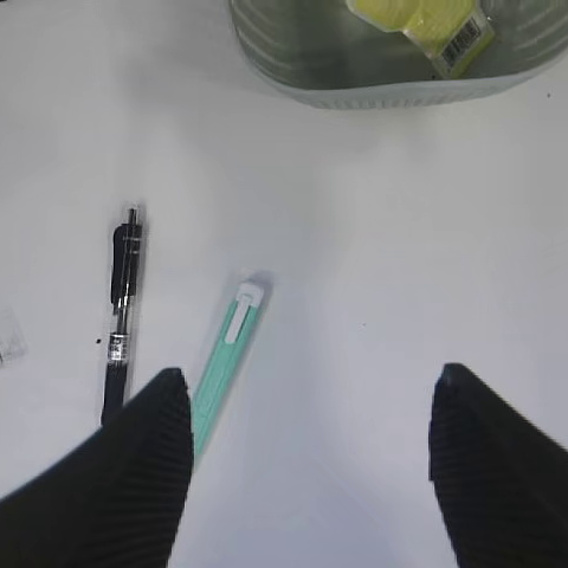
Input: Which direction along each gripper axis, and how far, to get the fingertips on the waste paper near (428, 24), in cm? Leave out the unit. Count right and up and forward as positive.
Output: 6.8, 6.0, 22.2
